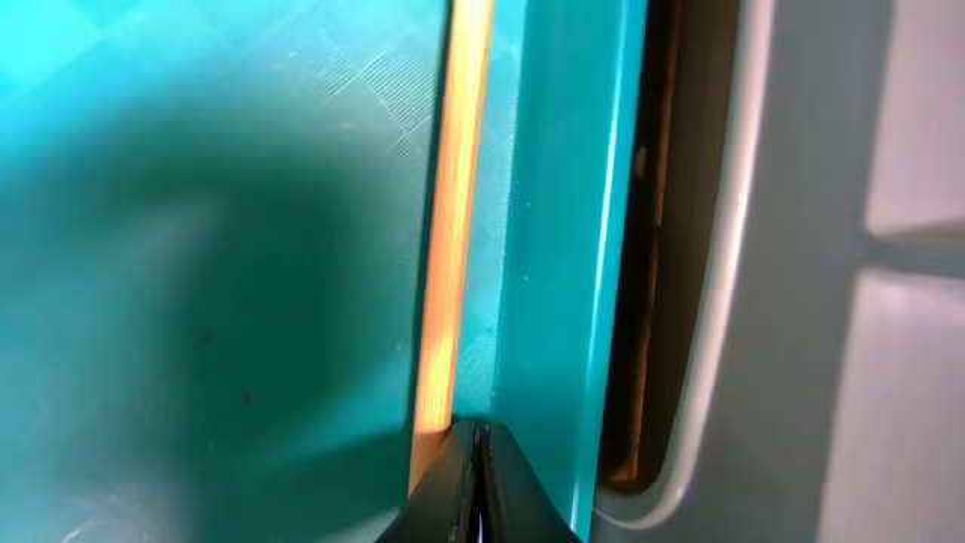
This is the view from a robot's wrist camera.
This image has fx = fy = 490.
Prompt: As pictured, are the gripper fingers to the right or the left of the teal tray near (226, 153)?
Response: right

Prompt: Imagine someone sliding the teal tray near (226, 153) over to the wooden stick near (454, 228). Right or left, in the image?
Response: right

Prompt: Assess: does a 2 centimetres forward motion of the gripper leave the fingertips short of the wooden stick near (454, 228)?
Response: no

